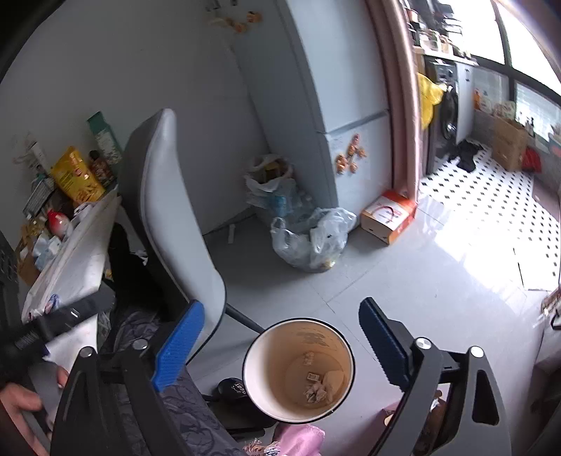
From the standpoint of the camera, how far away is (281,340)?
49.6cm

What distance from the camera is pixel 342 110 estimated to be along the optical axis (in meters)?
0.680

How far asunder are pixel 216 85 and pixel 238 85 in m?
0.115

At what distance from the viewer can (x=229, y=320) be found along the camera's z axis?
923 mm

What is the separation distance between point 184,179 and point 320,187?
71.8 cm

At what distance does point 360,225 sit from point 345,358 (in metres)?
0.838

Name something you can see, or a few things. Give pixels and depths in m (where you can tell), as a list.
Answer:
- fridge [316, 105]: 0.639 m
- grey chair [175, 217]: 0.369 m
- white table [70, 266]
- crumpled paper [316, 391]: 0.494 m
- small carton [387, 215]: 0.973 m

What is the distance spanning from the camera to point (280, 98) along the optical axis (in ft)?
2.518

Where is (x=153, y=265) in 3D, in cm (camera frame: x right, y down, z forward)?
(-46.5, 9.0, 68.6)

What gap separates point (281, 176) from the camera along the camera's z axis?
43.32 inches

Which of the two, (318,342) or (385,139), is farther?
(385,139)

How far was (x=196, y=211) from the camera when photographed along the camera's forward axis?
1.196 m

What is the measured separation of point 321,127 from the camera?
701mm

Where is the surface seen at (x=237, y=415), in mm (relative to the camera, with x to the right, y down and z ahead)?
(-166, 672, 614)

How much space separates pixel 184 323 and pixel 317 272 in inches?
37.29

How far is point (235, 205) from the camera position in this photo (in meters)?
1.309

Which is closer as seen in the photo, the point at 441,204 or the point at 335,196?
the point at 335,196

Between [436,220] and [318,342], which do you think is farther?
[436,220]
